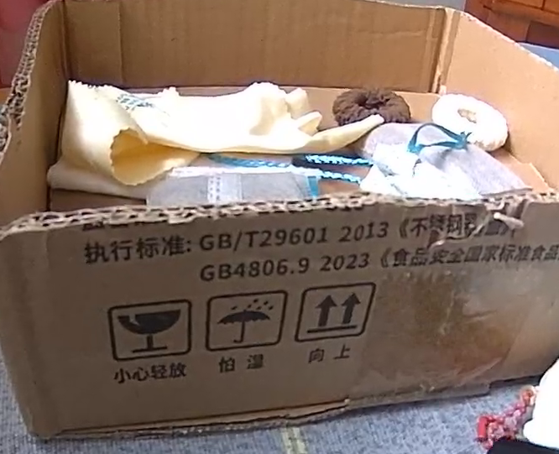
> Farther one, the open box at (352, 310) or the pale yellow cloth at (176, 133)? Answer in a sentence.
The pale yellow cloth is the more distant one.
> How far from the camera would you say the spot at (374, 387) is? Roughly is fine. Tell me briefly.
Depth: 192 mm.
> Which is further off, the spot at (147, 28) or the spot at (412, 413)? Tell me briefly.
Probably the spot at (147, 28).
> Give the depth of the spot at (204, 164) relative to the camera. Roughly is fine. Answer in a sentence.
The camera is 263 mm from the spot at (204, 164).
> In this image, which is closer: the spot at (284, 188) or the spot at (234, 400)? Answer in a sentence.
The spot at (234, 400) is closer.
